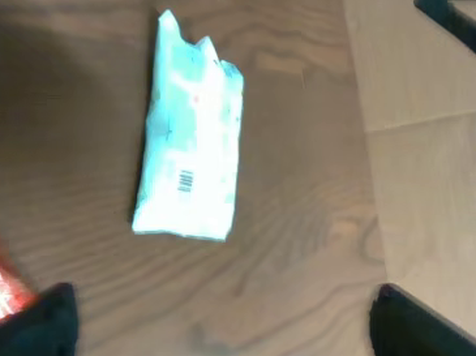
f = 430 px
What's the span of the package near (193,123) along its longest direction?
13.2 cm.
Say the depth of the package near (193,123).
26.4 cm.
